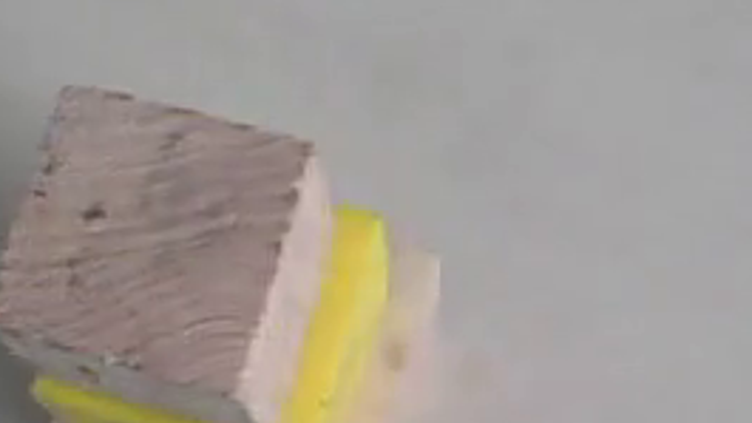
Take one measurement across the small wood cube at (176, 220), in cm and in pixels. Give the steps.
Real size: about 5.4 cm
Edge pixels: (125, 398), (206, 118)
Apparent size = sqrt((206 - 125)^2 + (398 - 118)^2) = 291 px
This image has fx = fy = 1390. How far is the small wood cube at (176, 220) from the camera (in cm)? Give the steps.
Depth = focal length * real size / apparent size = 1390 * 5.4 / 291 = 25.8 cm
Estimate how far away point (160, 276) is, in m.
0.246
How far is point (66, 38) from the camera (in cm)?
47.2
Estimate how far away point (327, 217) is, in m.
0.277
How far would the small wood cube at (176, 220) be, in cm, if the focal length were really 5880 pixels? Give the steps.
Depth = focal length * real size / apparent size = 5880 * 5.4 / 291 = 109.1 cm
